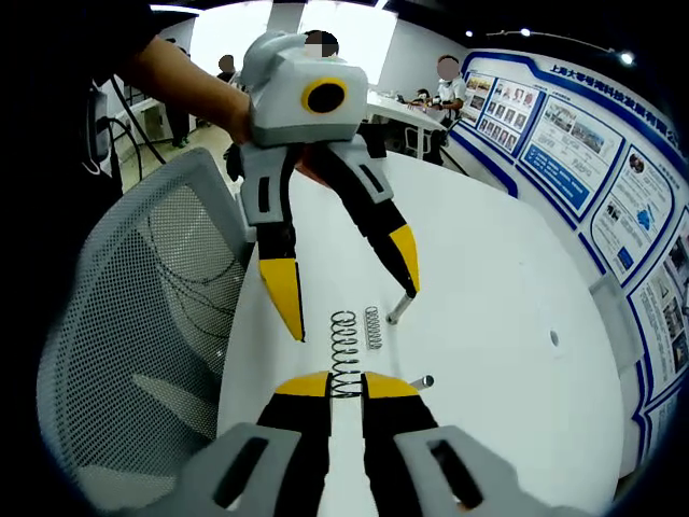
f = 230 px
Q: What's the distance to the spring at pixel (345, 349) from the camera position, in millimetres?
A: Approximately 245 mm.
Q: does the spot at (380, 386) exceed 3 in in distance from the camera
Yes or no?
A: Yes
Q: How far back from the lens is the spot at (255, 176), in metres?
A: About 0.127 m from the camera.
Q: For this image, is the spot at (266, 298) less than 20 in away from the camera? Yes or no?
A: Yes
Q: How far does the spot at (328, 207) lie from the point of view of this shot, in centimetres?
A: Approximately 41.4 cm.
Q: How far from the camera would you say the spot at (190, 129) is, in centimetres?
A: It's roughly 239.5 cm from the lens.
